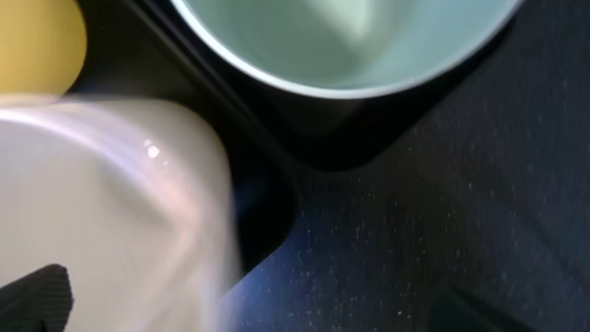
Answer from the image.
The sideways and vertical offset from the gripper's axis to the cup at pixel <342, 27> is 3.5 cm right and 5.4 cm up.
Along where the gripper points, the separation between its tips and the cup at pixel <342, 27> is 8.6 cm.
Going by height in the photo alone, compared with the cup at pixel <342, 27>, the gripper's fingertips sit lower.
